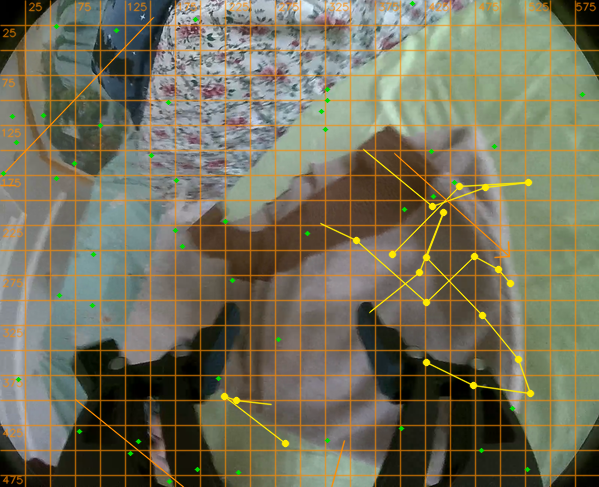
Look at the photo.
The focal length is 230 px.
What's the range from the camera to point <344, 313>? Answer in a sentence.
Looking through the camera, point <344, 313> is about 19 cm away.

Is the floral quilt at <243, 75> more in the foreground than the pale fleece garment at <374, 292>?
Nope.

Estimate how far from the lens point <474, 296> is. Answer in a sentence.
Along the camera's viewing axis, point <474, 296> is 10 cm out.

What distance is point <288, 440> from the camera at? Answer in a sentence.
Seen from the camera, point <288, 440> lies at a depth of 20 cm.

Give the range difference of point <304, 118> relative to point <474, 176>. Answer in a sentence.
Taking point <474, 176> as the reference, point <304, 118> is farther away by 27 cm.

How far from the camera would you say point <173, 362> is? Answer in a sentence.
In this image, the depth of point <173, 362> is roughly 7 cm.

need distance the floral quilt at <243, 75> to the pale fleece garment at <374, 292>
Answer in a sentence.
The actual distance between the floral quilt at <243, 75> and the pale fleece garment at <374, 292> is close to 43 cm.

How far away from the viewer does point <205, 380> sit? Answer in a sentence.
Measured from the camera, point <205, 380> is 7 cm away.

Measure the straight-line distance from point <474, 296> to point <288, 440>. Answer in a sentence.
Point <288, 440> lies at a distance from point <474, 296> of about 25 cm.

